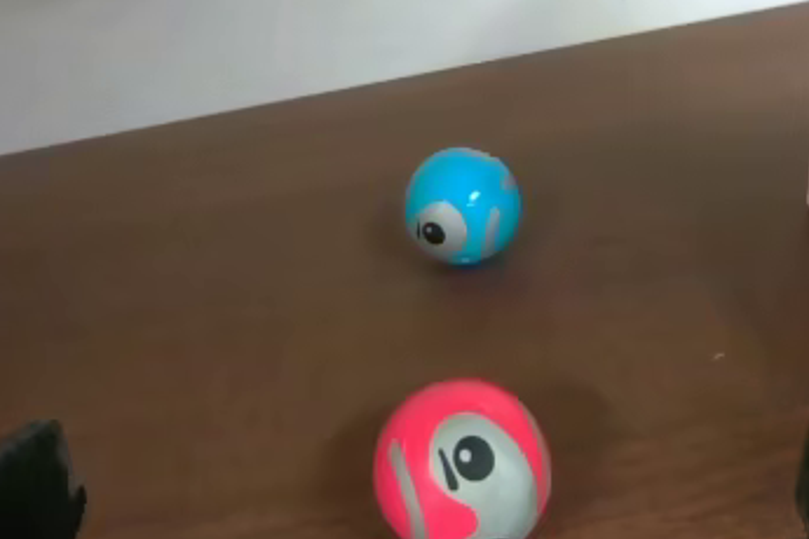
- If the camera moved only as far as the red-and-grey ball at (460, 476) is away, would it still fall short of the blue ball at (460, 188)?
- yes
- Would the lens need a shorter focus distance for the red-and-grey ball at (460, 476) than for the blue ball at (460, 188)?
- yes
